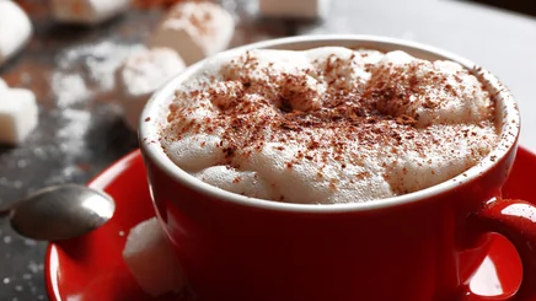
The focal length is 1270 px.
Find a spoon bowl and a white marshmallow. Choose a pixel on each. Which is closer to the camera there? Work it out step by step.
Spoon bowl: pixel (62, 213), depth ≈ 38.3 cm
White marshmallow: pixel (144, 79), depth ≈ 49.1 cm
Compare the depths: 38.3 < 49.1
Closer to the camera: spoon bowl
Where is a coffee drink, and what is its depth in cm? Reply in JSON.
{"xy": [328, 125], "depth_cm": 34.3}
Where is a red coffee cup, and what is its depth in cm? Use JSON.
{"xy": [350, 242], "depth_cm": 31.5}
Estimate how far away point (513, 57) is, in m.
0.541
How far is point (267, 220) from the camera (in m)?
0.315
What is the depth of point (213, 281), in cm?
34.2
